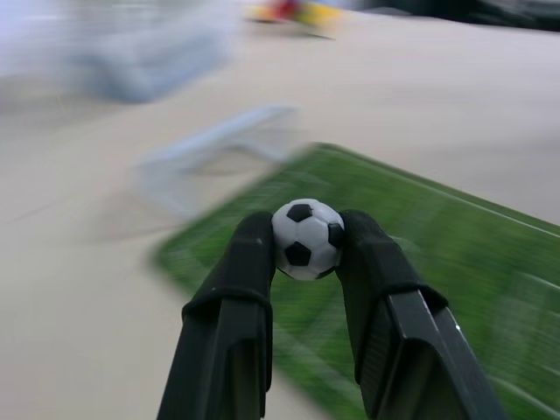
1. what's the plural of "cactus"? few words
Cacti or cactuses
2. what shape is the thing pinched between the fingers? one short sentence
It's round, like a small sphere.
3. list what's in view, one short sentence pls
A small soccer ball held by two black gripper fingers, a green toy pitch, a small white goal, and some blurry items in the background.
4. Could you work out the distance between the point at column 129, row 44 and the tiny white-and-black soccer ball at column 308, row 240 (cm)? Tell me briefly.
39.8 cm
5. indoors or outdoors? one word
Indoors
